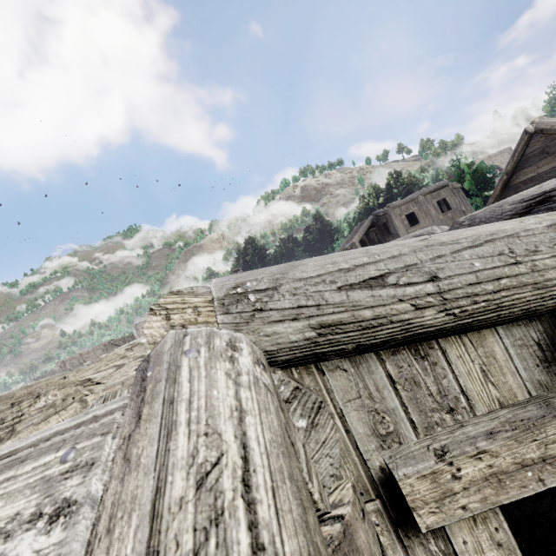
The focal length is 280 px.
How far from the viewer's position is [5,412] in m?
2.43

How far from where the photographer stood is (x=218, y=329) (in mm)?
816

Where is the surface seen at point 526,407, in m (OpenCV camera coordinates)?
(0.93, 0.48, 1.03)

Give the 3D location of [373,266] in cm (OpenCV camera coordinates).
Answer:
(36, -4, 105)

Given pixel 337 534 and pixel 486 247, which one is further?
pixel 486 247

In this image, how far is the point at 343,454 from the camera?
106 cm

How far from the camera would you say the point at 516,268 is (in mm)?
1018

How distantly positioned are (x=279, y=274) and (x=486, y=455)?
95 centimetres

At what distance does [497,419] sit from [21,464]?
1549mm

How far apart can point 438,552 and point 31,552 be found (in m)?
1.29

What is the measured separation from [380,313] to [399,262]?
8.3 inches

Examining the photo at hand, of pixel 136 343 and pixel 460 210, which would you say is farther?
pixel 460 210

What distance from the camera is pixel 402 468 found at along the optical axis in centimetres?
97

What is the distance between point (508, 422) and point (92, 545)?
1.25 meters

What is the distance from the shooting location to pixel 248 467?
479 millimetres

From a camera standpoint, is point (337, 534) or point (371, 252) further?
point (371, 252)

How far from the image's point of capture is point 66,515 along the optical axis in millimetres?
606

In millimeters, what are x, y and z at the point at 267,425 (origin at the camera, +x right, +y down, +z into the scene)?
(-23, 309, 583)

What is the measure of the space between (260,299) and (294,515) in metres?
0.65

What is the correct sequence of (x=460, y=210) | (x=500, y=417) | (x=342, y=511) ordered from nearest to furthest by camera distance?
(x=342, y=511) < (x=500, y=417) < (x=460, y=210)

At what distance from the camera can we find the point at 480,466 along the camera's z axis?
0.95m

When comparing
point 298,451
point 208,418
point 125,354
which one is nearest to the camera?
point 208,418

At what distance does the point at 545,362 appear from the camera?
109 centimetres
